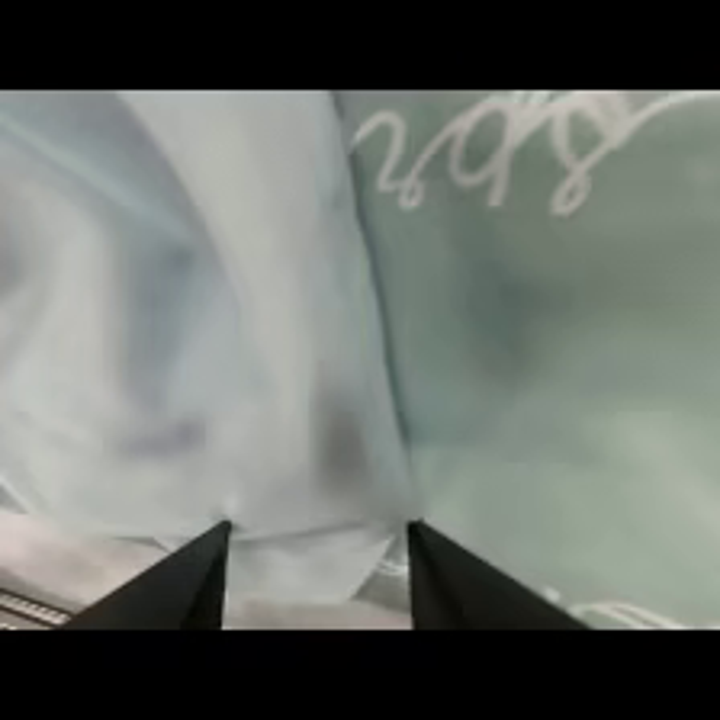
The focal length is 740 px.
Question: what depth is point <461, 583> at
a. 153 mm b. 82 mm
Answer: a

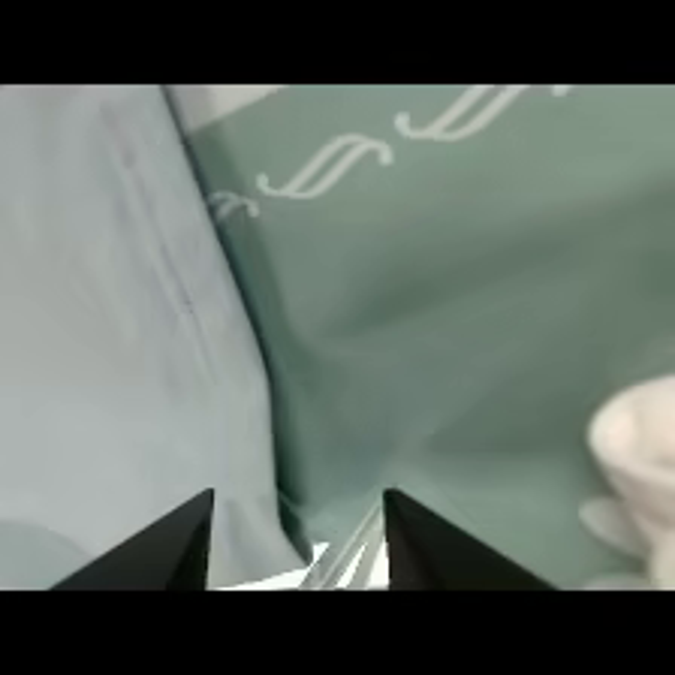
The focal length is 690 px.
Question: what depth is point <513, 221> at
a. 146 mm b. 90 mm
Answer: a

